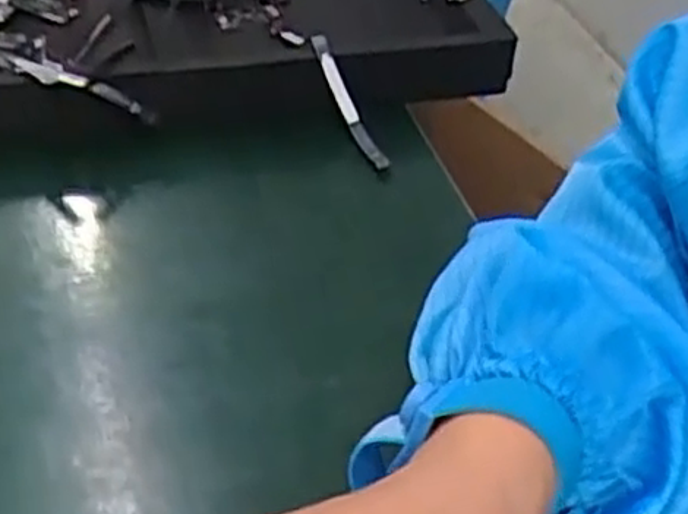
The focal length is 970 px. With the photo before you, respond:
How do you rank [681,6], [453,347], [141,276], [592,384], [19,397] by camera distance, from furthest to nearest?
[681,6]
[141,276]
[19,397]
[453,347]
[592,384]

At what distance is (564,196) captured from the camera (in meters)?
0.384

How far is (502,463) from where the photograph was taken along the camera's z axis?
0.266 m

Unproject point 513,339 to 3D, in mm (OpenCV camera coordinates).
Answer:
(54, 26, 307)

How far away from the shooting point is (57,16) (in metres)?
0.592

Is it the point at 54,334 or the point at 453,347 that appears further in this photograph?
the point at 54,334

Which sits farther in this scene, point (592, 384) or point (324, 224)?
point (324, 224)

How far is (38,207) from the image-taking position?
47.2 centimetres

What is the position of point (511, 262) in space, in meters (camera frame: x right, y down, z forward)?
(0.055, 0.002, 0.318)

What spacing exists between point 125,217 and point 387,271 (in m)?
0.129

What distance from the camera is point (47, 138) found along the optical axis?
1.580 feet

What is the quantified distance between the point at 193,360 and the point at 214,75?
0.173 m

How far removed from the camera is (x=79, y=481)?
1.136ft

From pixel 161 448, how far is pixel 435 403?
0.368 ft

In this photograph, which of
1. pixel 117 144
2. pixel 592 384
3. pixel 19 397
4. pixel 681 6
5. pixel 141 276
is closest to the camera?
pixel 592 384

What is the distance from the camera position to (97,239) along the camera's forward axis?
451 mm

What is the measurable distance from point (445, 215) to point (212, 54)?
152 mm

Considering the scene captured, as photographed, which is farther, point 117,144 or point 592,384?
point 117,144

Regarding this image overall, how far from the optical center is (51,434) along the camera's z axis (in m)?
0.364

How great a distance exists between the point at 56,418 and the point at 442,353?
149 mm

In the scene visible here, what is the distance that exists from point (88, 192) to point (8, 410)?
14.3 centimetres

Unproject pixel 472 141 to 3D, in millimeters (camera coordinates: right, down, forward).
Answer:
(107, -96, 815)

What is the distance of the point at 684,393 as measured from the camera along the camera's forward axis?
295 millimetres
